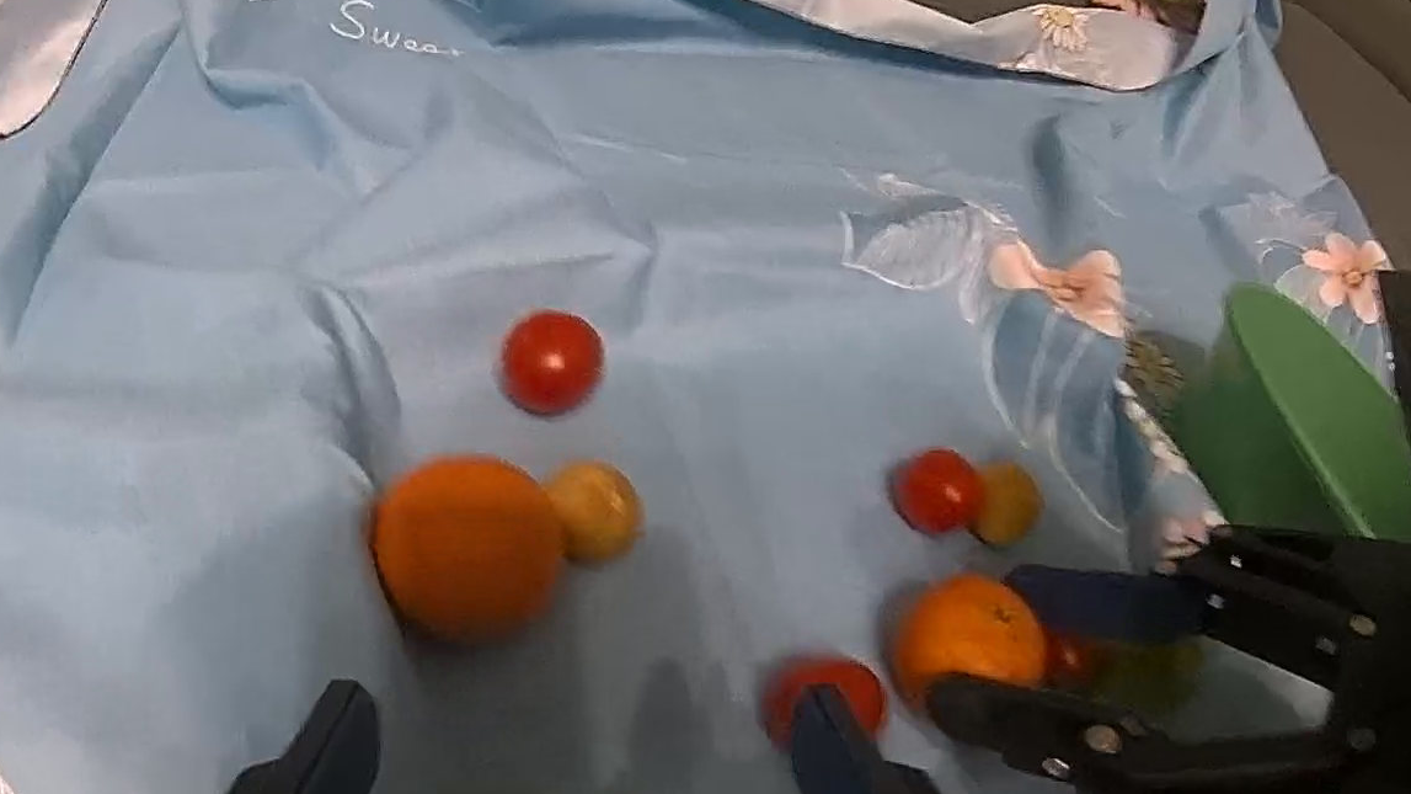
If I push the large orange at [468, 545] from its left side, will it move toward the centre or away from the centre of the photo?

toward the centre

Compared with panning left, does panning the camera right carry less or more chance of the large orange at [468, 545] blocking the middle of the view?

less

